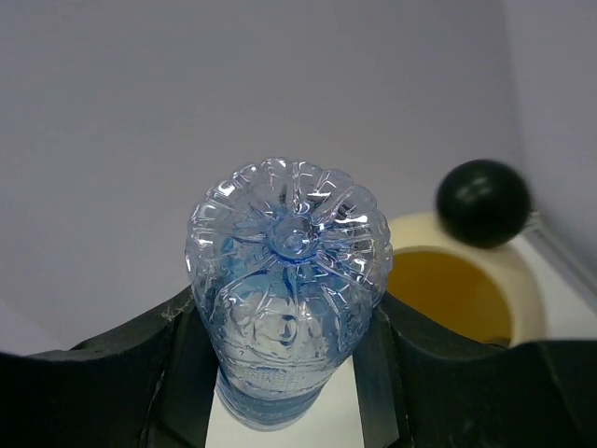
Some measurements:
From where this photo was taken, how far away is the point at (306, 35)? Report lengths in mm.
Maybe 568 mm.
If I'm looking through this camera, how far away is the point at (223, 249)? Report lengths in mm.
The point at (223, 249) sits about 99 mm away.
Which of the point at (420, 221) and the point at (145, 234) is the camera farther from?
It would be the point at (145, 234).
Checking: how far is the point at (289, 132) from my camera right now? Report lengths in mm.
I'd say 659 mm.
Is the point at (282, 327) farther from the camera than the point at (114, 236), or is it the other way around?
The point at (114, 236) is deeper.
